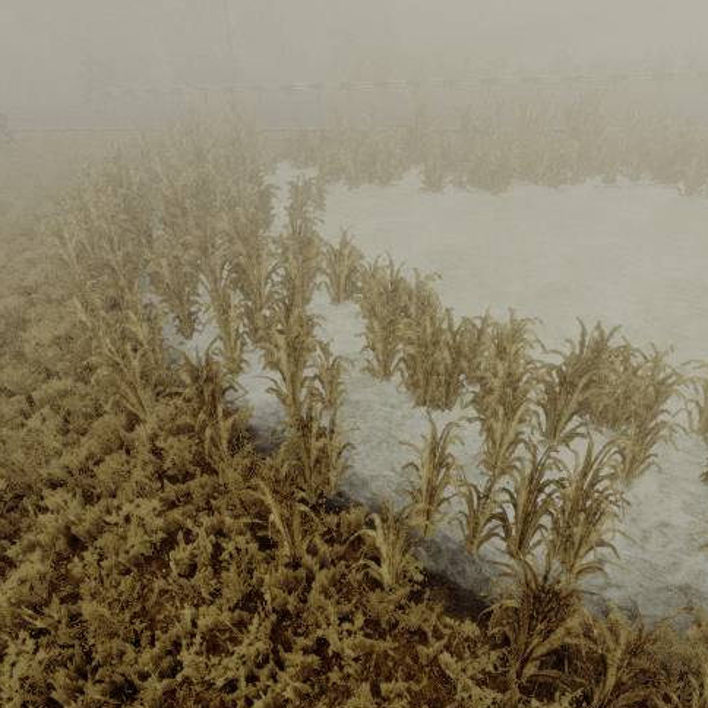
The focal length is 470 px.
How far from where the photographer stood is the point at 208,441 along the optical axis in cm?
525

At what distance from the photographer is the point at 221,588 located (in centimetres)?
491

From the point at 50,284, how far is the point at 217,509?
8.25 metres

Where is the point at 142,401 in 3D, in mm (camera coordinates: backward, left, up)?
(-7127, 3246, -747)

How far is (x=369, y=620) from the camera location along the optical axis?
475 cm

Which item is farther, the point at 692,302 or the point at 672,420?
the point at 692,302

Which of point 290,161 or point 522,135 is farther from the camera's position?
point 290,161

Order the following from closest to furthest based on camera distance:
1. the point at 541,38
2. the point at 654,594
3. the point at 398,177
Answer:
the point at 654,594
the point at 398,177
the point at 541,38

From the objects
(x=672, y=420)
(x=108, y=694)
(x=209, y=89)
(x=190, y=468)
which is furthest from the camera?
(x=209, y=89)

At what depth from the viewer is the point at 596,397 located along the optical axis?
6.68 metres

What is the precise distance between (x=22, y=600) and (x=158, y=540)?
1438 mm

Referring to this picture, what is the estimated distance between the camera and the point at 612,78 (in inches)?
940

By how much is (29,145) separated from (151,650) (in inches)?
1034

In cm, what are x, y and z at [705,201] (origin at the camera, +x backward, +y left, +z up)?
(-1471, -1081, 466)

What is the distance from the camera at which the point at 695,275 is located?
11.2 meters

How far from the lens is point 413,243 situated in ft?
44.7

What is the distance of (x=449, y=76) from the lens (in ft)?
99.0

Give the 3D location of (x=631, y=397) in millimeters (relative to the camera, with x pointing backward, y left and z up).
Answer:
(-6607, -3900, -625)

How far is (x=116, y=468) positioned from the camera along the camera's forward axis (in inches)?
250

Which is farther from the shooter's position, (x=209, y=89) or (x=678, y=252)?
(x=209, y=89)
